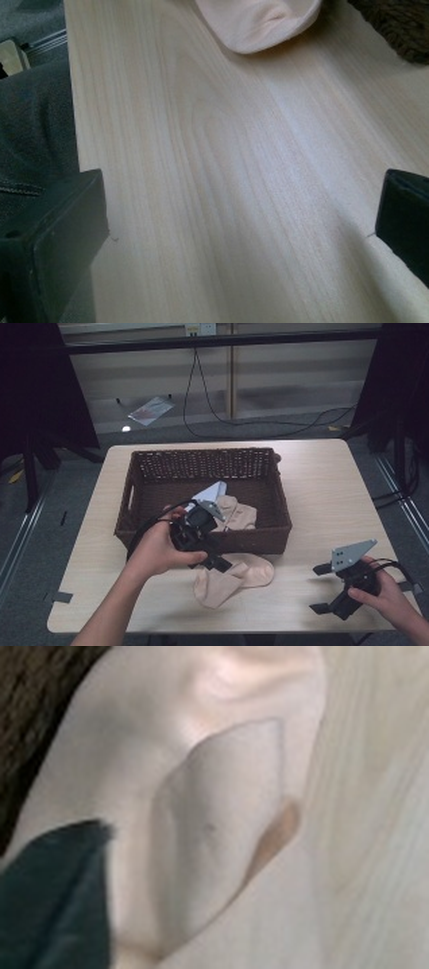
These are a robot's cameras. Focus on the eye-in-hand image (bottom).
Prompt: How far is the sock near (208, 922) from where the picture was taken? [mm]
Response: I'd estimate 176 mm.

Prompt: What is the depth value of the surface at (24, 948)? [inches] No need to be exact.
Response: I'd estimate 3 in.

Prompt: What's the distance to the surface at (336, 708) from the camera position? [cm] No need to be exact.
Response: I'd say 24 cm.

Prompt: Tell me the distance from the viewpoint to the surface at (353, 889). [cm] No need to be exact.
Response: I'd estimate 23 cm.

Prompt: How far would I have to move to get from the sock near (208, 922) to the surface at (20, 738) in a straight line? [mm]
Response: approx 68 mm

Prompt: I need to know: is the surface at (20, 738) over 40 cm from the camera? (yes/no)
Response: no

